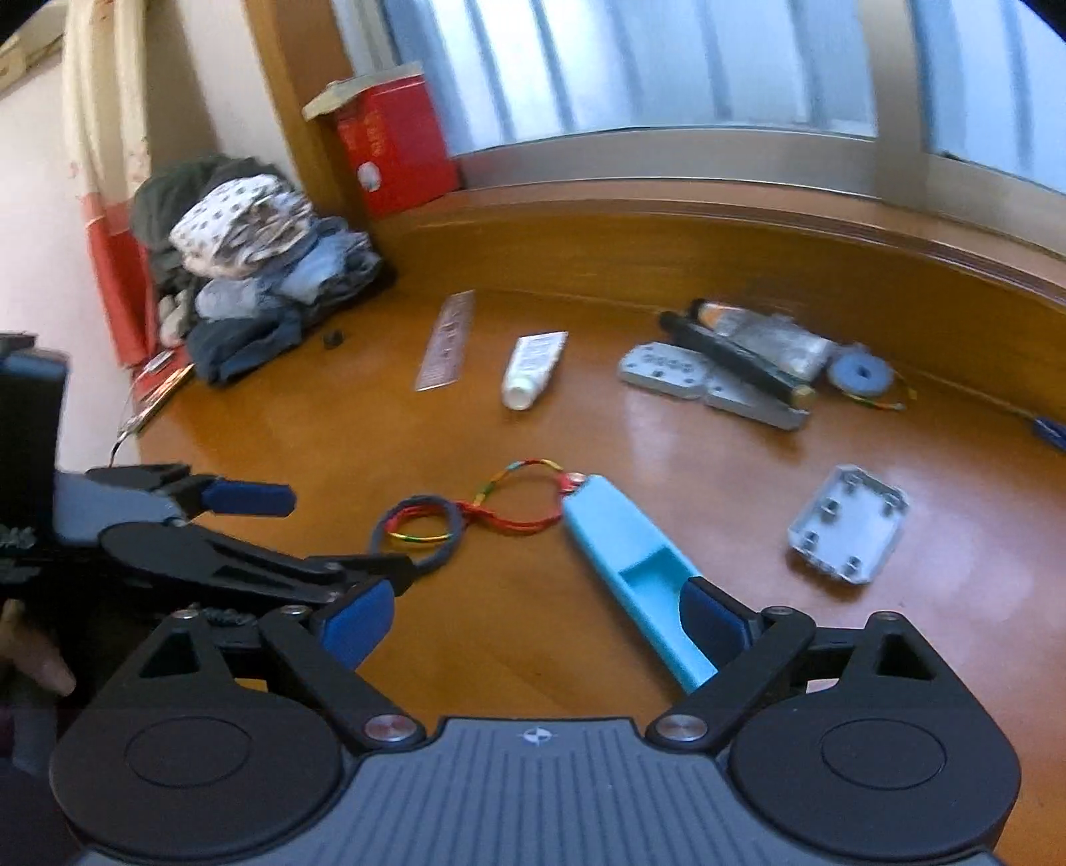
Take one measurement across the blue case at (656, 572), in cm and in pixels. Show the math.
Physical size ≈ 3.5 cm
Endpoints: (616, 602), (682, 553)
Size in the image = √((682 − 616)² + (602 − 553)²) = 82 px
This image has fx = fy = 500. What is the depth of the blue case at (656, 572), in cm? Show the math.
Distance = focal length × physical size / size in the image = 500 × 3.5 / 82 = 21.3 cm
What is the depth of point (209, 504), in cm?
22.3
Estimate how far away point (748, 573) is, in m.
0.206
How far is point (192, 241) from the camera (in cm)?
47.4
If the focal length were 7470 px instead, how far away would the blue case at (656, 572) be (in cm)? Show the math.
Distance = focal length × physical size / size in the image = 7470 × 3.5 / 82 = 318.8 cm
